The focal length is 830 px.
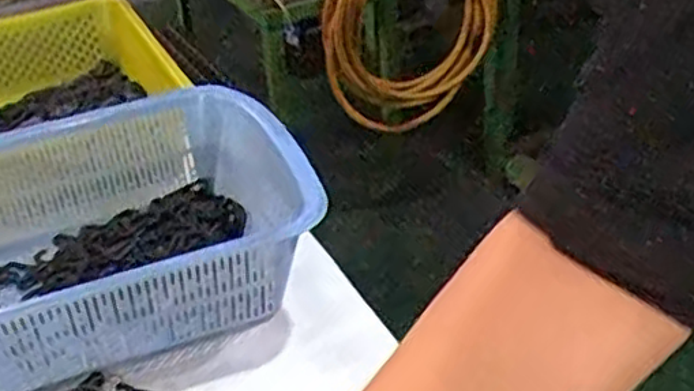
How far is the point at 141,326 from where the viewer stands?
1.874 ft

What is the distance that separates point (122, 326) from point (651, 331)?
1.175 ft

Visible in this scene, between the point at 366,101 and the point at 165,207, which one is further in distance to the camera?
the point at 366,101

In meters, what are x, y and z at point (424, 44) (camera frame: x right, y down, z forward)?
(0.167, -0.330, 1.843)

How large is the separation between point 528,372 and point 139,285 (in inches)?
11.56

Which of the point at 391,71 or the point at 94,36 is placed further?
the point at 391,71

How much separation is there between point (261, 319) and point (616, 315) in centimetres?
34.1

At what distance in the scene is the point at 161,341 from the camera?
59.3 cm

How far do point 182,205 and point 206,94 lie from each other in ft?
0.349

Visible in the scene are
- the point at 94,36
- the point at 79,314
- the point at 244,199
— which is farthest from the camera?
the point at 94,36

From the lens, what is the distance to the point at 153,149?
0.765 meters

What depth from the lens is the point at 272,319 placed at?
62.8 centimetres

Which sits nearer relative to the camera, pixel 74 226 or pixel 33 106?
pixel 74 226

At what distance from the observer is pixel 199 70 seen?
7.981ft

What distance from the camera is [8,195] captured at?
725 mm

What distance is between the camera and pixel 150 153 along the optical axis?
2.510 ft

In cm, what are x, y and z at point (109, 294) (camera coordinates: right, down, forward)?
(-15.6, 6.5, 53.1)

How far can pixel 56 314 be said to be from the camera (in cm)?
52.0

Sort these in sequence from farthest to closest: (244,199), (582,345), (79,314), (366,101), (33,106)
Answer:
(366,101)
(33,106)
(244,199)
(79,314)
(582,345)

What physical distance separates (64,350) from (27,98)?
1.725 ft

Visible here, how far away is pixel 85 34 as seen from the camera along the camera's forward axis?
1081 millimetres

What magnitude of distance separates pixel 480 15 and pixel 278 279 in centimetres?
124.9

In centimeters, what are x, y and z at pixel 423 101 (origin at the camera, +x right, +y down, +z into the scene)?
(15.9, -19.8, 177.8)
